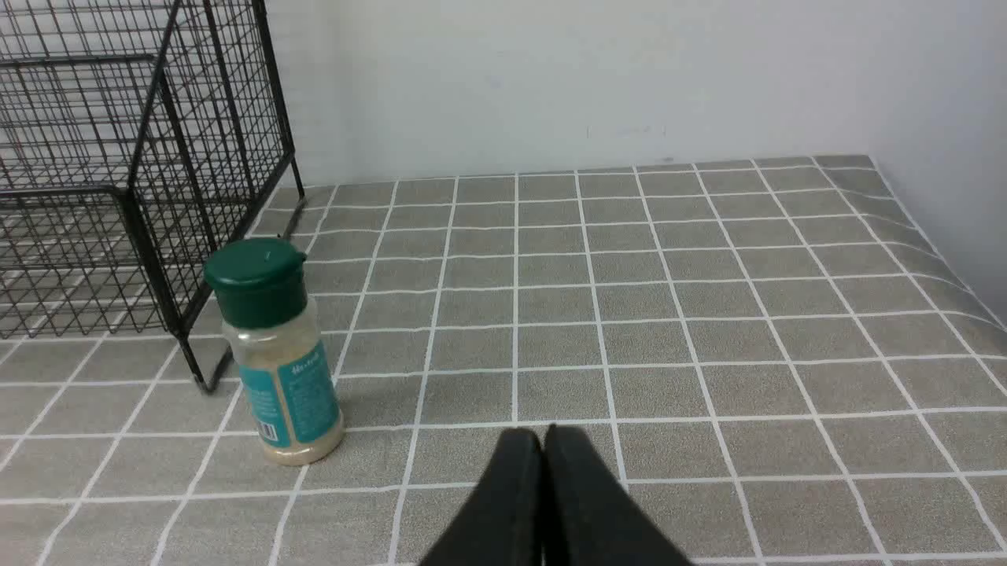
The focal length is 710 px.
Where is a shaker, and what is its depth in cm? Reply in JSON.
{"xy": [278, 354], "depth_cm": 29.9}
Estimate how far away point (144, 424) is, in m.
0.36
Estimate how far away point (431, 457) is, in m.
0.34
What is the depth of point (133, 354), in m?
0.41
